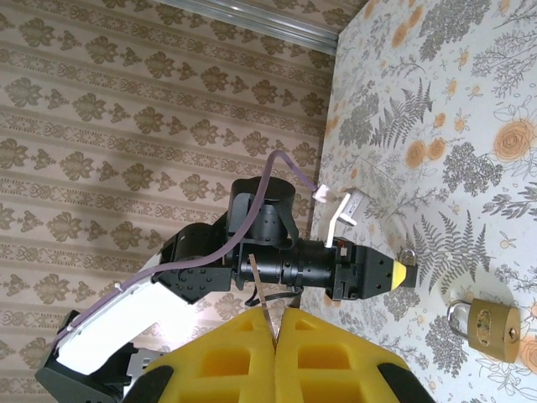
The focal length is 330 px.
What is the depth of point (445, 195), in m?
0.399
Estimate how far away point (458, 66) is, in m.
0.415
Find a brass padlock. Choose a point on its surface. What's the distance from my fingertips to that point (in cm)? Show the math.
Where the fingertips would meet: pixel (275, 326), depth ≈ 9.3 cm
Brass padlock: pixel (491, 319), depth ≈ 29.7 cm
Forward = object depth - fingertip depth = 29.7 - 9.3 = 20.4 cm
Right of the fingertips ≈ 20.1 cm
Down from the fingertips ≈ 7.3 cm
Straight-line distance = √(forward² + right² + down²) = √(20.4² + 20.1² + 7.3²) = 29.6 cm
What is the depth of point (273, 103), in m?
0.879
